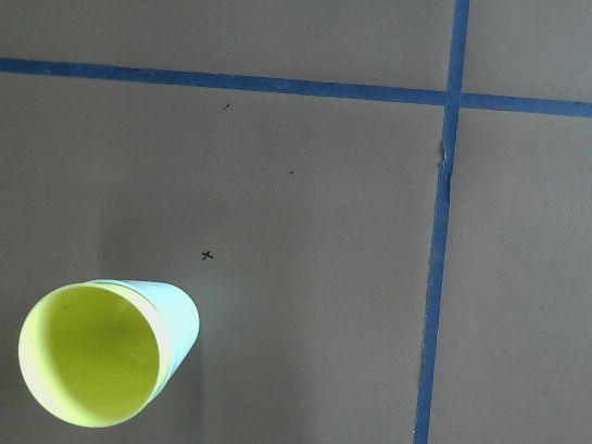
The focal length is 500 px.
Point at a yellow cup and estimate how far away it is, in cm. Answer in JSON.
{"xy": [93, 354], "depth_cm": 32.0}
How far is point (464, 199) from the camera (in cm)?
35.7
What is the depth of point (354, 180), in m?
0.36
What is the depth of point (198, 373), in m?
0.36
